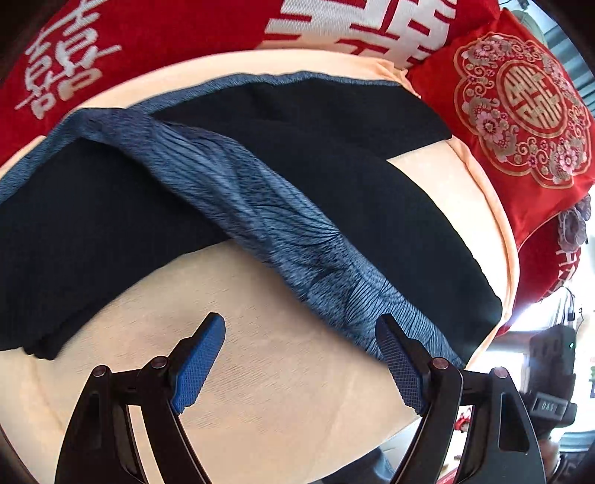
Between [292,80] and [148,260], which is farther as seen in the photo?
[292,80]

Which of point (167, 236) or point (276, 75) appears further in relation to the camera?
point (276, 75)

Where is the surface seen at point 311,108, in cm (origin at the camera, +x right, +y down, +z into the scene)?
(1.2, -15.1, 20.6)

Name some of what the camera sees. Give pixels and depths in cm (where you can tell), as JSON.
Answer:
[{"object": "pants", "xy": [335, 156]}, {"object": "cover", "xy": [283, 372], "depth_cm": 14.0}, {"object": "pillow", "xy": [521, 108]}]

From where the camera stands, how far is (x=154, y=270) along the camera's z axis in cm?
13.2

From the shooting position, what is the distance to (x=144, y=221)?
13.1cm

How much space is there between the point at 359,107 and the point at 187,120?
191mm

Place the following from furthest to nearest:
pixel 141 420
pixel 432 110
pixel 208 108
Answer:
1. pixel 432 110
2. pixel 208 108
3. pixel 141 420

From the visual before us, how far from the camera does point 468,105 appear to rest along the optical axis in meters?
0.247

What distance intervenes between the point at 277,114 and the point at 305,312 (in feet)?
0.590

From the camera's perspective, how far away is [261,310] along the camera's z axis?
0.487 ft

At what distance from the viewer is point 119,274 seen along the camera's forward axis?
12.1 centimetres

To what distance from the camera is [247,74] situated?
0.199 m

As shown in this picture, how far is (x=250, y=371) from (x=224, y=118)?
20.8cm

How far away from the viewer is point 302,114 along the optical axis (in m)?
0.200

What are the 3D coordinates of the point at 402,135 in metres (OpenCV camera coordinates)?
(0.127, -0.145, 0.237)

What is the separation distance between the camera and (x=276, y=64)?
0.741 feet

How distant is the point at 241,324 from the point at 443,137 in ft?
1.218
